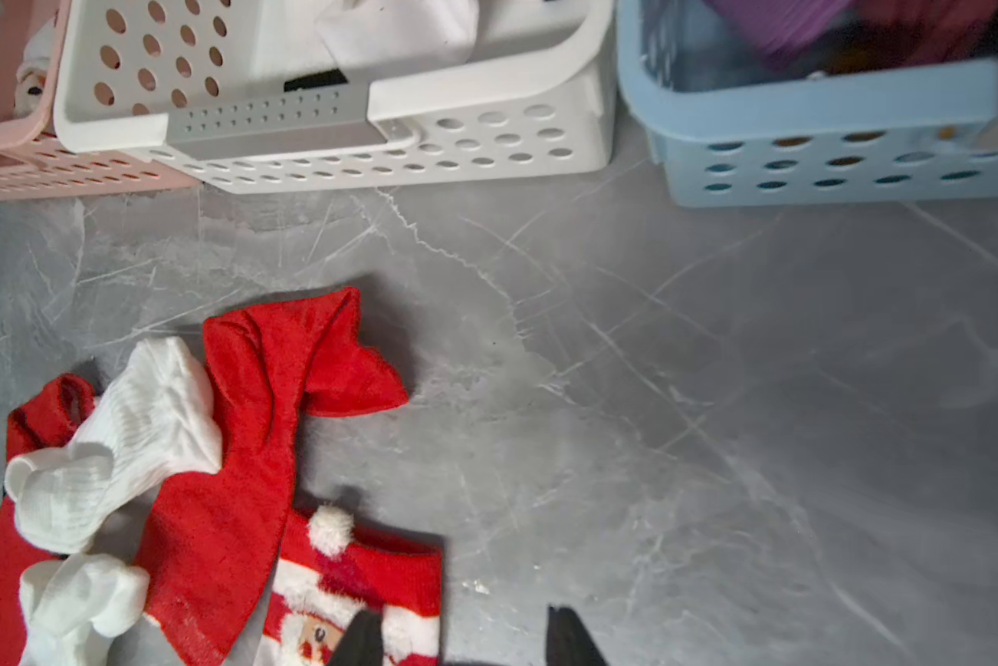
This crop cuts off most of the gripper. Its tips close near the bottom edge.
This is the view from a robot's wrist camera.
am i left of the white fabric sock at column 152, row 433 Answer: No
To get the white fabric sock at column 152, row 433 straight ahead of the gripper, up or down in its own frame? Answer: It's down.
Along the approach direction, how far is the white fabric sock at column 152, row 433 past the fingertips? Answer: Close to 5.3 inches.
